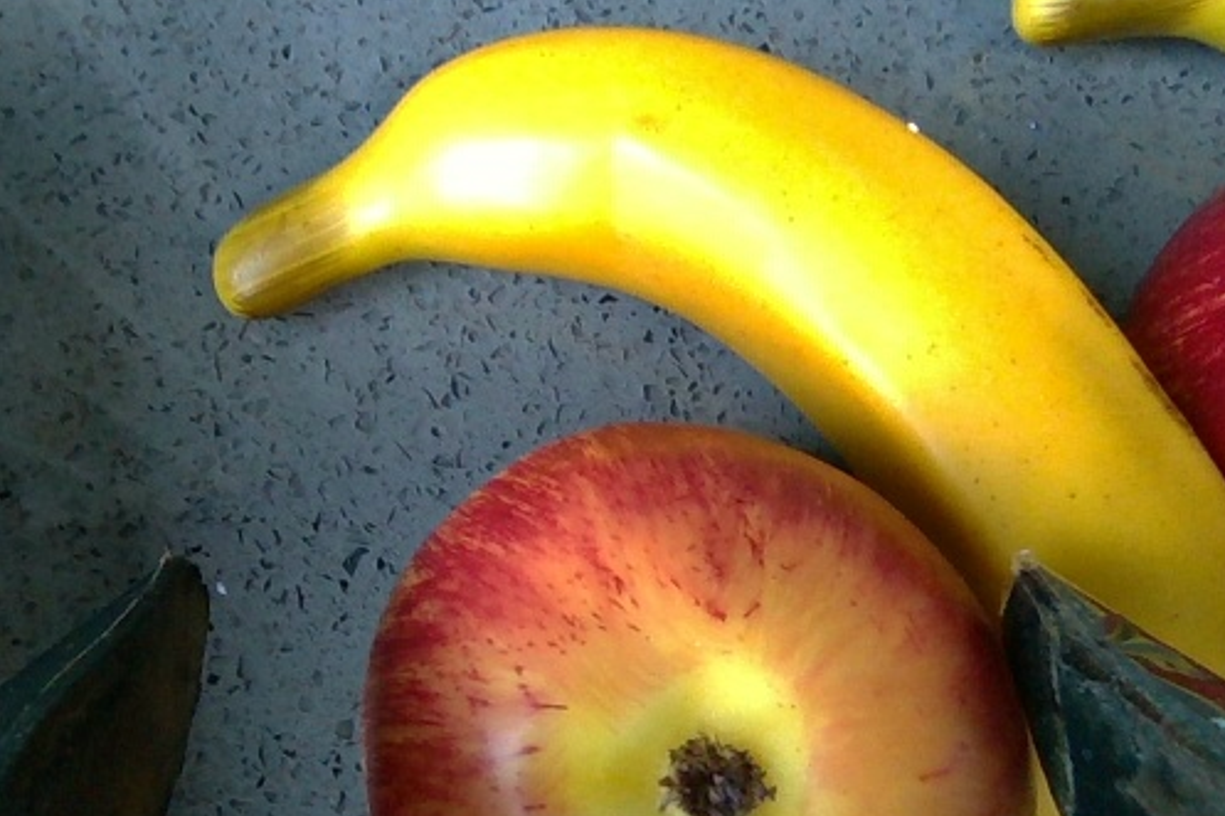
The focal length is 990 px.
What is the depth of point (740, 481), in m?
0.094
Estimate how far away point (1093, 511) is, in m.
0.117
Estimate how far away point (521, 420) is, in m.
0.162
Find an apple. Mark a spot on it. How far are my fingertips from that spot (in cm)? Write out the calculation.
Where the fingertips would meet: at (593, 595), depth ≈ 10.2 cm
Apple: at (691, 716), depth ≈ 8.6 cm
Ahead = object depth - fingertip depth = 8.6 - 10.2 = -1.6 cm
Right of the fingertips ≈ 0.7 cm
Down from the fingertips ≈ 0.7 cm
Straight-line distance = sqrt(ahead^2 + right^2 + down^2) = sqrt((-1.6)^2 + 0.7^2 + 0.7^2) = 1.9 cm
